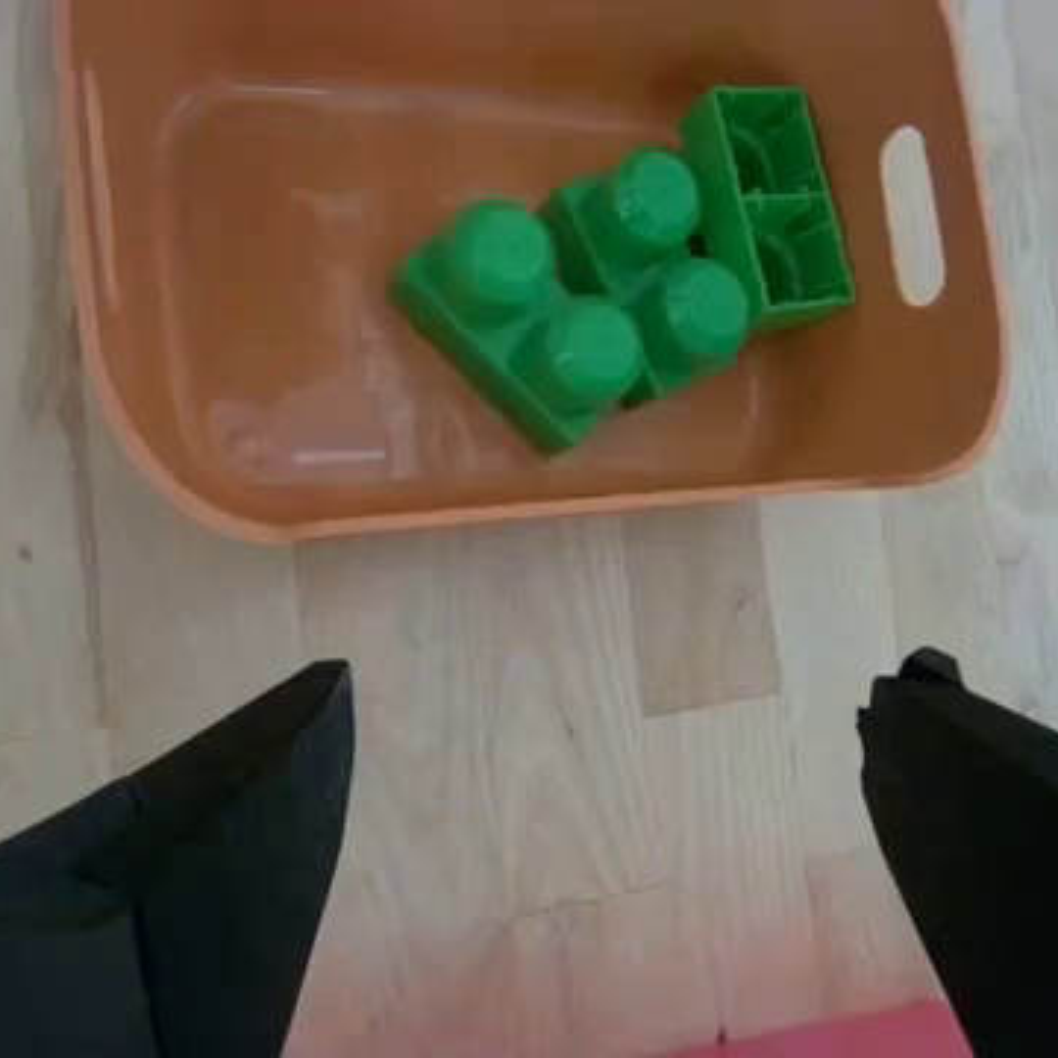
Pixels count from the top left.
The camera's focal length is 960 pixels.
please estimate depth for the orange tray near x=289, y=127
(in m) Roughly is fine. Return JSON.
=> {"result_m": 0.25}
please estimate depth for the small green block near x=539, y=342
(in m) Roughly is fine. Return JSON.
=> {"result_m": 0.24}
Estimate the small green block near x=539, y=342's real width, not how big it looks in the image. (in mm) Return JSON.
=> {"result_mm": 34}
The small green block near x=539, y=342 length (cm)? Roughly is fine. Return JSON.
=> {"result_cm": 6}
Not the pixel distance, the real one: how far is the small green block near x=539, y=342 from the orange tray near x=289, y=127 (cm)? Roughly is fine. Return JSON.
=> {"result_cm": 9}
